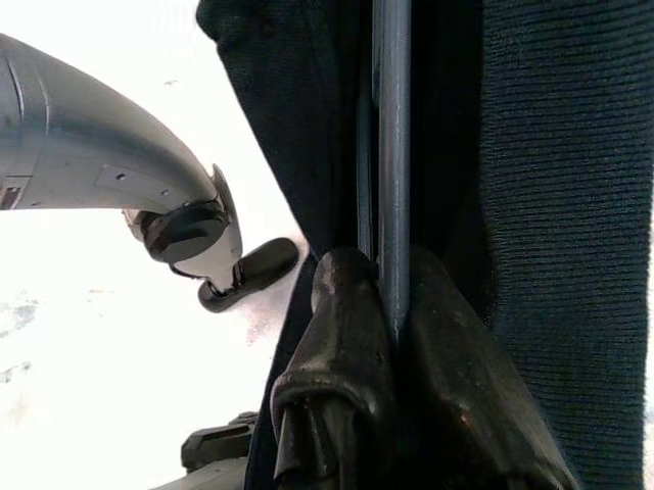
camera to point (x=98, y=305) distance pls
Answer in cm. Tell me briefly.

74 centimeters from the camera.

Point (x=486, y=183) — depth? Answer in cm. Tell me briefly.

About 9 centimeters.

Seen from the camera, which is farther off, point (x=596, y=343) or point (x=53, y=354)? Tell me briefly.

Looks like point (x=53, y=354).

